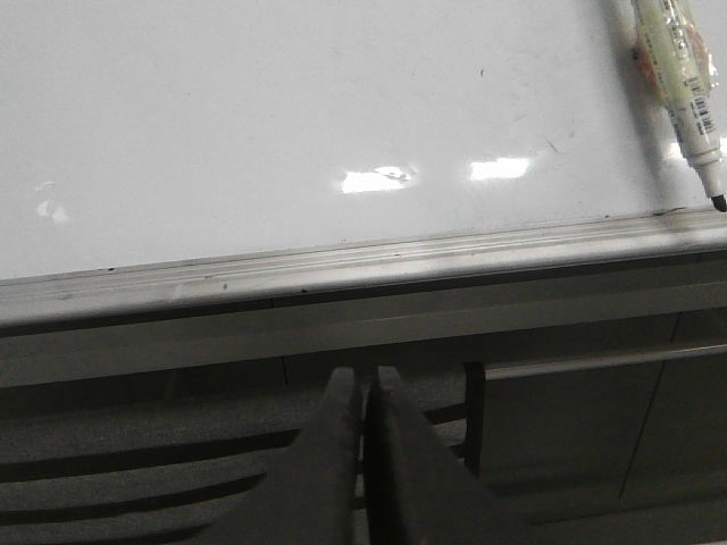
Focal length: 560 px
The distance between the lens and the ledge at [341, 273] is 25 centimetres.
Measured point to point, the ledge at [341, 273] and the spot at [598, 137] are 13 centimetres apart.
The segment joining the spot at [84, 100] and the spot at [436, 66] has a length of 15 centimetres.
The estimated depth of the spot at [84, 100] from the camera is 24 centimetres.
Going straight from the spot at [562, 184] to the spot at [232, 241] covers 15 centimetres.
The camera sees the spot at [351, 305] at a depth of 26 centimetres.
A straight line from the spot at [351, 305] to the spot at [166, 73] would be 13 centimetres long.
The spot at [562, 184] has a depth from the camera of 26 centimetres.
